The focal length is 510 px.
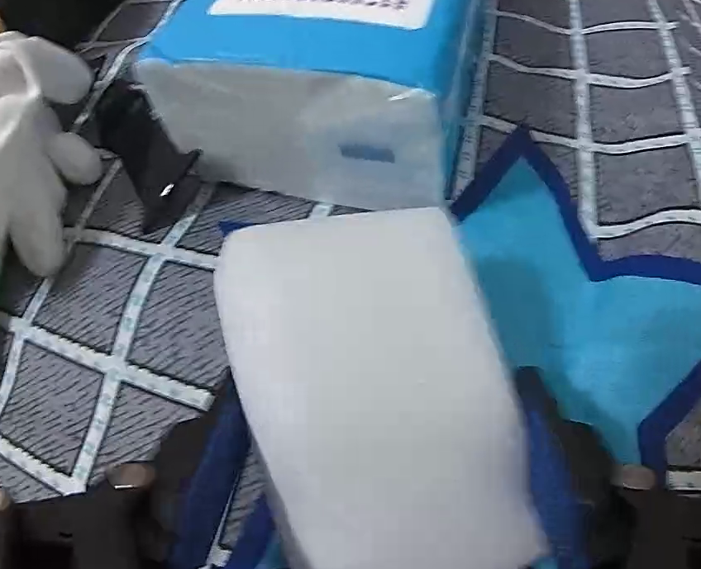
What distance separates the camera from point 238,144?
0.147m

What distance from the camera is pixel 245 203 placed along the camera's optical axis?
16.4 centimetres

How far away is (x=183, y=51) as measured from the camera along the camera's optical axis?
4.90 inches

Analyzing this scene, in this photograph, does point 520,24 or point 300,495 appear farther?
point 520,24

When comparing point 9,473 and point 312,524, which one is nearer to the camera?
point 312,524

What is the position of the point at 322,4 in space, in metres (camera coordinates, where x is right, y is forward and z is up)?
(-0.009, 0.125, 0.077)

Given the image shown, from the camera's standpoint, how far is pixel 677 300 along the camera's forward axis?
0.121 m

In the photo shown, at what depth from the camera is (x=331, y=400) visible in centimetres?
9.9

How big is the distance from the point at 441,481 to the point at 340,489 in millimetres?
20

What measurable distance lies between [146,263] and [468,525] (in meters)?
0.121

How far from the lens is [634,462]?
0.347 ft

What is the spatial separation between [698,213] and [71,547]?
7.06 inches

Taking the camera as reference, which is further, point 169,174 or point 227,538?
point 169,174

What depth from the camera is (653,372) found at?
0.115 metres

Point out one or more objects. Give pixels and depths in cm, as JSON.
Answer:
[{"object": "blue star", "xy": [602, 331], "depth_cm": 12.5}, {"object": "blue tissue pack", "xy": [323, 30], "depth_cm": 12.0}, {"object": "white foam block", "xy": [372, 410], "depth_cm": 9.8}]

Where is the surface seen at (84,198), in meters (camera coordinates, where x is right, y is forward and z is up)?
(-0.101, 0.173, 0.031)

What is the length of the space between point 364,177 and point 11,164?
116 mm

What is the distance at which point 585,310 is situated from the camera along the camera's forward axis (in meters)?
0.130
